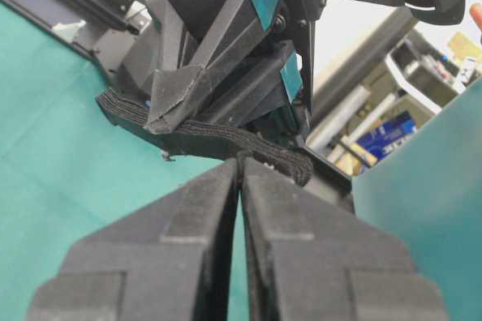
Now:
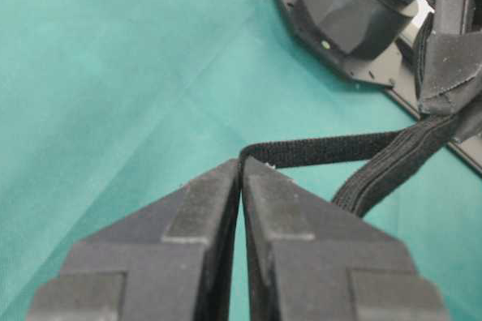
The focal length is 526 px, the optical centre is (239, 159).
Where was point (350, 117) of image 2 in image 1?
[179, 168]
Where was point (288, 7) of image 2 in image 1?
[110, 73]
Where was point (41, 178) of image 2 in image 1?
out of view
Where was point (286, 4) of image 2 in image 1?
[108, 71]
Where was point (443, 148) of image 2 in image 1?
hidden
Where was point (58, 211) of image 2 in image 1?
out of view
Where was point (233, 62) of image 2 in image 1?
[54, 126]
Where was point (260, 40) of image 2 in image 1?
[84, 105]
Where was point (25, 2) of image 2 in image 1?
out of view
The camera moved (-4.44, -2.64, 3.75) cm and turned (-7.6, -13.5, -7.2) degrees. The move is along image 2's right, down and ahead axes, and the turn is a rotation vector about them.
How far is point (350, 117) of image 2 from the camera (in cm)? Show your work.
In image 1: (179, 168)
Lens distortion: small
Corrected for the turn = (179, 168) rotated by (7.6, 13.5, 7.2) degrees = (307, 98)
Parallax in x = 307 − 350 = -43 px
Pixels from centre = 307 − 239 = 68 px
Depth = (focal length × move right − pixels from centre × move ahead) ÷ parallax = (526 × (-4.44) − 68 × 3.75) ÷ (-43) = (-2335.44 − 255) ÷ (-43) = -2590.44 ÷ (-43) = 60.2 cm
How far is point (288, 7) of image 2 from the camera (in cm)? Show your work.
In image 1: (110, 73)
Lens distortion: small
Corrected for the turn = (110, 73) rotated by (7.6, 13.5, 7.2) degrees = (250, -5)
Parallax in x = 250 − 288 = -38 px
Pixels from centre = 250 − 239 = 11 px
Depth = (focal length × move right − pixels from centre × move ahead) ÷ parallax = (526 × (-4.44) − 11 × 3.75) ÷ (-38) = (-2335.44 − 41.25) ÷ (-38) = -2376.69 ÷ (-38) = 62.5 cm
